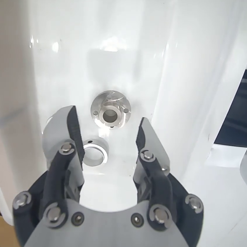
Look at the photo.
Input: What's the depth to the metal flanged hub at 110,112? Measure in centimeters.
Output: 18.6 cm, roughly.
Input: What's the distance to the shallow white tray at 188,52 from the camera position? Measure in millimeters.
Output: About 176 mm from the camera.
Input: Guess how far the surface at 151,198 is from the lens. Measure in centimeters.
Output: It's roughly 6.8 cm from the lens.
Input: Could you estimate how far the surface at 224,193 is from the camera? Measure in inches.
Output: The surface at 224,193 sits about 49.7 in away.
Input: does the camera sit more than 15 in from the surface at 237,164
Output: yes
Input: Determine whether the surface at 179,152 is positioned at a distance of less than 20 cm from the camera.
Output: no
